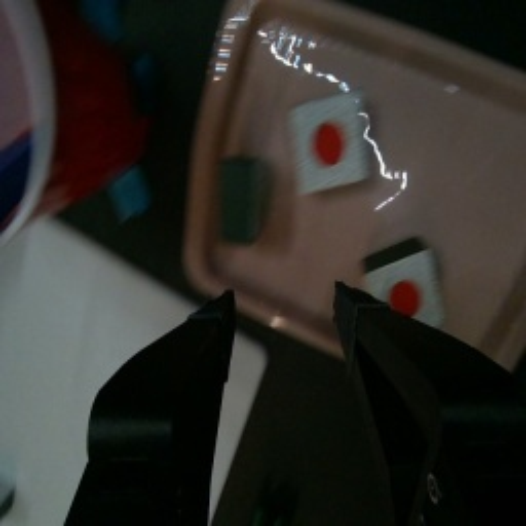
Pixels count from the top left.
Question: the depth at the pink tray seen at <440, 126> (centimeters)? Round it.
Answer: 20

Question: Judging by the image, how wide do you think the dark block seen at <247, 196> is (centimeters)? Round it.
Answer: 4

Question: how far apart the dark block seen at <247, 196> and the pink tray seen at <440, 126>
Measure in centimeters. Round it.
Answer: 13

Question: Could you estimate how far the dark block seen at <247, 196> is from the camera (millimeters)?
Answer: 229

